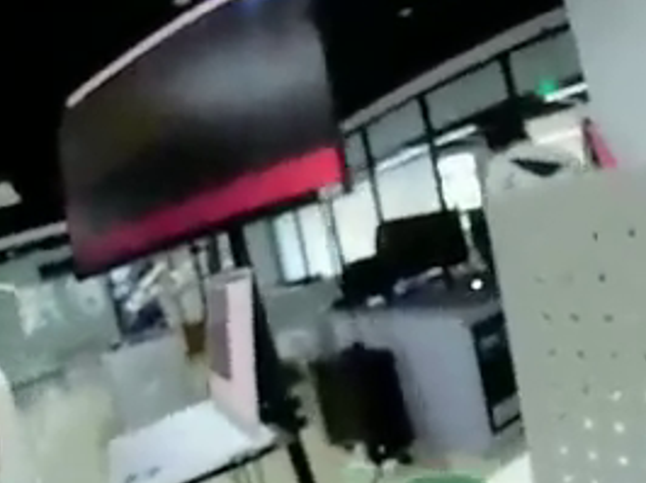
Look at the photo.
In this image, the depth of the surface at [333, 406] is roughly 2.72m.
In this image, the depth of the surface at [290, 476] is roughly 2.66m.
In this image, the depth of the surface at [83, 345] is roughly 4.61m.
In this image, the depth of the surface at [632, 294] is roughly 0.26m.
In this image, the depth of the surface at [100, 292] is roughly 4.82m.
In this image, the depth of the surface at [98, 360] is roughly 4.60m.
